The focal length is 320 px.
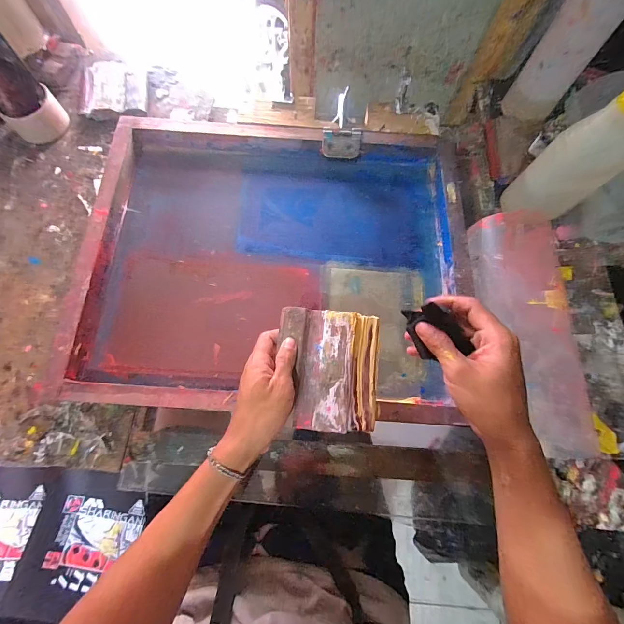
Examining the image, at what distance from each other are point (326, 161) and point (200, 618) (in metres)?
0.649

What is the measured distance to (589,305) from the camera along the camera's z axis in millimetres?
470

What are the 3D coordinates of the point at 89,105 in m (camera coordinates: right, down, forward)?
(-0.383, -0.356, 0.551)

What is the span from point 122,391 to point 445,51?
76.4 cm

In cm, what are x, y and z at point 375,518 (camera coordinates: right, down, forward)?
(8.9, 28.9, 44.7)

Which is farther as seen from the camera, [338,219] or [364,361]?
[338,219]

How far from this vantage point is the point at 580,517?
39.6cm

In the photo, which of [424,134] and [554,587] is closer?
[554,587]

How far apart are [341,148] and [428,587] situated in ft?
3.696

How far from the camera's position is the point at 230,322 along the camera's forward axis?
45.8 cm

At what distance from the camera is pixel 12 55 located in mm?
476

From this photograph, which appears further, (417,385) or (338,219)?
(338,219)

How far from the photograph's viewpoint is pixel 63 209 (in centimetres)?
51.4

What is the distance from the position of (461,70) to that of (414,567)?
1.211 meters

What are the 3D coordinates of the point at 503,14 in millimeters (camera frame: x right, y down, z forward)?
(318, -493, 531)

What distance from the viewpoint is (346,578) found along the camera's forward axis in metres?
0.395

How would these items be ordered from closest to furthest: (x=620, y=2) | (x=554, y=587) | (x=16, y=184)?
(x=554, y=587) < (x=620, y=2) < (x=16, y=184)

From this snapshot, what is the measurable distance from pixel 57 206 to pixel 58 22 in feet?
1.174

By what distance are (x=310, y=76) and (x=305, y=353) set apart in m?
0.597

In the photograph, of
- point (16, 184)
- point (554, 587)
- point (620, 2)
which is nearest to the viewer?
point (554, 587)

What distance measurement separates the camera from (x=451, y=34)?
1.828 feet

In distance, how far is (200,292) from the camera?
0.470 m

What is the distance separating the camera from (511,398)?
0.271 metres
